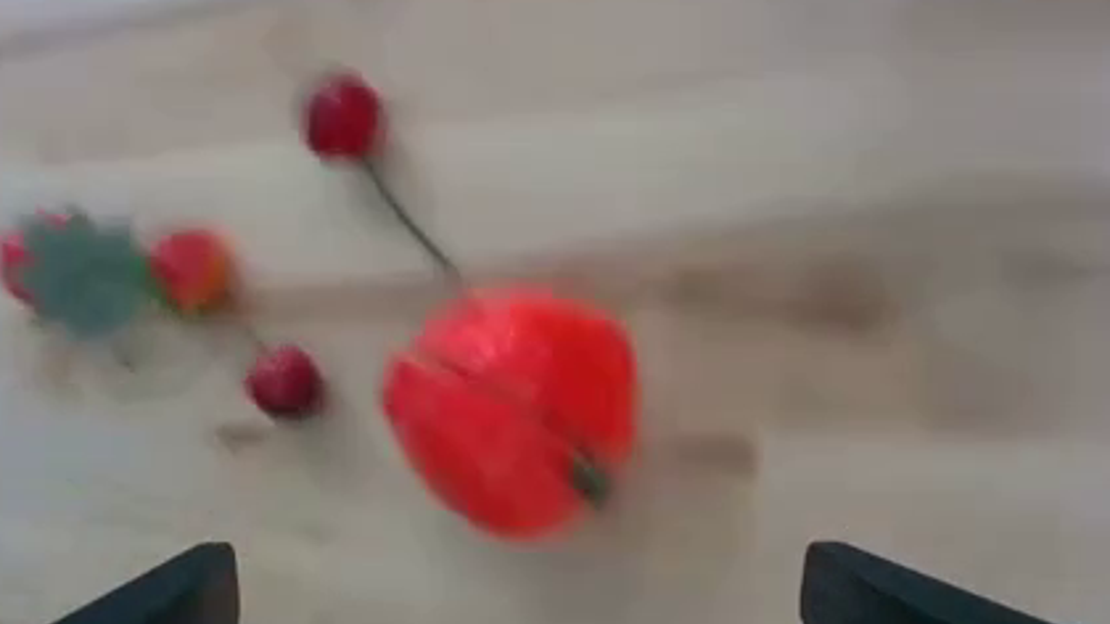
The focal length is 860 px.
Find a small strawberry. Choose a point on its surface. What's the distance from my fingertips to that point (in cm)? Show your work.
Where the fingertips would meet: pixel (548, 577), depth ~ 10.9 cm
Small strawberry: pixel (196, 271), depth ~ 26.3 cm
Forward = object depth - fingertip depth = 26.3 - 10.9 = 15.4 cm
Right of the fingertips ~ -9.2 cm
Down from the fingertips ~ -6.7 cm
Distance = sqrt(forward**2 + right**2 + down**2) = sqrt(15.4**2 + (-9.2)**2 + (-6.7)**2) = 19.1 cm
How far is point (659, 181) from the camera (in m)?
0.227
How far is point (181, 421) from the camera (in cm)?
28.1
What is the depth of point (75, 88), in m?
0.301
